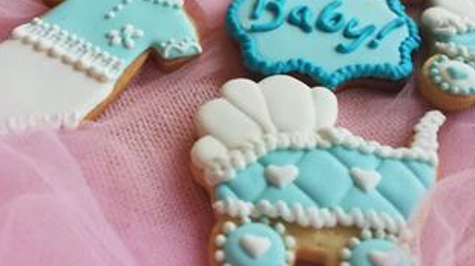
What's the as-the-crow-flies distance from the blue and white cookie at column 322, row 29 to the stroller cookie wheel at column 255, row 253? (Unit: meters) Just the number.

0.117

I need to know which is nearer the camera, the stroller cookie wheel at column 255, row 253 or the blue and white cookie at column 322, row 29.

stroller cookie wheel

